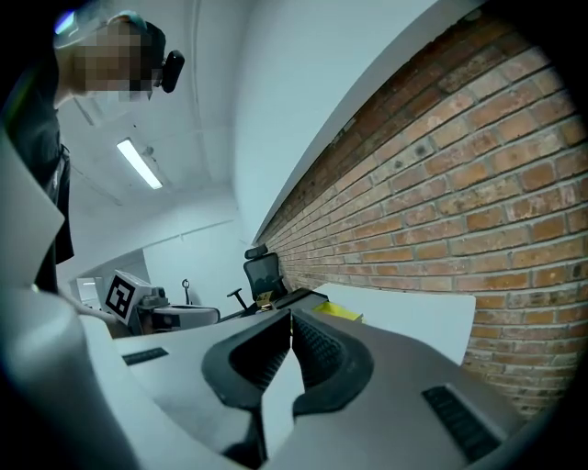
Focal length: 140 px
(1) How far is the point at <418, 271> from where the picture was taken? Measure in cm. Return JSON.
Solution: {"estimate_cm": 38}
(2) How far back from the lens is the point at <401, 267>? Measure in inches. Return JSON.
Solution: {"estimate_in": 17}
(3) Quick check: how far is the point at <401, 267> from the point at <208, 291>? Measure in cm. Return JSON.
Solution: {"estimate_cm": 315}
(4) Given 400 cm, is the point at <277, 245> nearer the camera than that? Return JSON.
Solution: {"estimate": true}
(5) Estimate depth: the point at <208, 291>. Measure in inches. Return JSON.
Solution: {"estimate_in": 98}
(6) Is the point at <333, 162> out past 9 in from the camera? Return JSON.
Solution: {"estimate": true}
